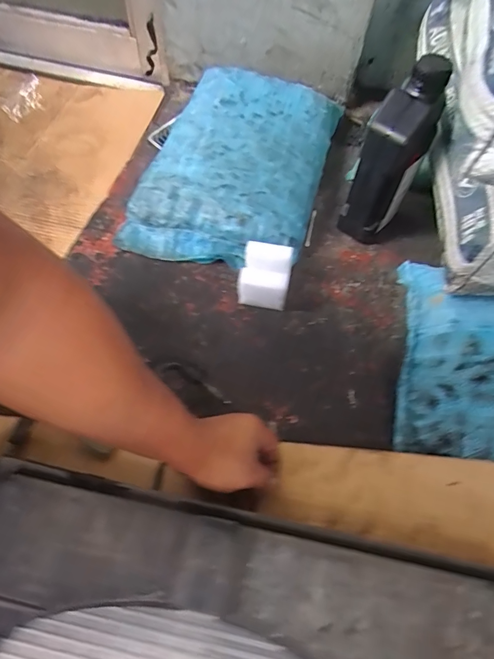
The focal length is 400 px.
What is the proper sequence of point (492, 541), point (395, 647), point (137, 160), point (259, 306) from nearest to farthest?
1. point (395, 647)
2. point (492, 541)
3. point (259, 306)
4. point (137, 160)

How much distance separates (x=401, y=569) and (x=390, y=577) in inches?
0.54

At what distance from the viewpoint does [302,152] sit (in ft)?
2.11

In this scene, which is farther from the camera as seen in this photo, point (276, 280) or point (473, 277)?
point (276, 280)

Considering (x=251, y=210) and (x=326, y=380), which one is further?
(x=251, y=210)

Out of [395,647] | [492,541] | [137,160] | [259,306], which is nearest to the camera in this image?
[395,647]

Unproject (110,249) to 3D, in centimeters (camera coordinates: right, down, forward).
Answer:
(-20.9, -12.2, 61.8)

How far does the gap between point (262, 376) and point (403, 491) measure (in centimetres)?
20.8

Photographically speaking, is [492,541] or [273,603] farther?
[492,541]

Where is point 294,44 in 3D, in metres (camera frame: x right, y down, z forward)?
(0.081, -0.488, 0.694)

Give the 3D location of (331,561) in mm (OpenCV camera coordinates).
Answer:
(76, 209, 364)

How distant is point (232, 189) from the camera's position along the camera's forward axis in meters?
0.60

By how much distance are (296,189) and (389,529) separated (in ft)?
1.54

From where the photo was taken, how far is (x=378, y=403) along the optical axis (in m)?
0.52

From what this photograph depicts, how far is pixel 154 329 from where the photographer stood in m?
0.55

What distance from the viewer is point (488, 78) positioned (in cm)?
32.5

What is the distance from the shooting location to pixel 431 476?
445 millimetres

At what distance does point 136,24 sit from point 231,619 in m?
0.98

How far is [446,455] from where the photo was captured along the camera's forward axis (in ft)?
1.48

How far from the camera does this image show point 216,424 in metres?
0.41

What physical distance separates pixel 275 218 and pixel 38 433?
0.42m

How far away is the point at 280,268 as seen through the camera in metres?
0.54

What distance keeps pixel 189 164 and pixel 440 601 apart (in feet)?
2.03
